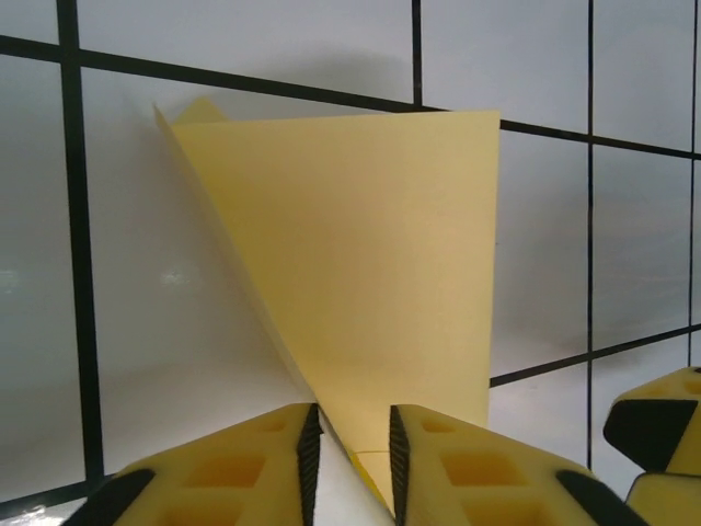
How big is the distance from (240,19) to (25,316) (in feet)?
0.298

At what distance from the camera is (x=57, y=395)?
98 millimetres

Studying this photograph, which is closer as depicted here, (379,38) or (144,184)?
(144,184)

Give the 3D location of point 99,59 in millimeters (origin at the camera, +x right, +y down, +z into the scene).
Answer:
(-58, -48, 100)

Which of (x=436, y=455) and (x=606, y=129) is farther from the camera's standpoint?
(x=606, y=129)

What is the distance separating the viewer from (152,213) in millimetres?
107

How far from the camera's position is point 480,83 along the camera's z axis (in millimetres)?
160

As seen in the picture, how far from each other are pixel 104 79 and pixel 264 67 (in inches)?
1.59

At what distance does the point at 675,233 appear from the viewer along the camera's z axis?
238 mm

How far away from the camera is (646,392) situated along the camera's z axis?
138 mm

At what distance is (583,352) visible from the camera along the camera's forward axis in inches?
7.83

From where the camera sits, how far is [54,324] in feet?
0.319

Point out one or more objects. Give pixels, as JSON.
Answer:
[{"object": "paper plane", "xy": [374, 274]}]

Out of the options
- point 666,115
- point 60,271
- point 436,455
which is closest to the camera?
point 436,455

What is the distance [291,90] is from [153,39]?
0.121 feet

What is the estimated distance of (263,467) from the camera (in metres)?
0.070

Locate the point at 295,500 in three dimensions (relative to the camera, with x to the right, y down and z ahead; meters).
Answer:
(-0.008, 0.033, 0.061)

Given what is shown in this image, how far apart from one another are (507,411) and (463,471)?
114 millimetres
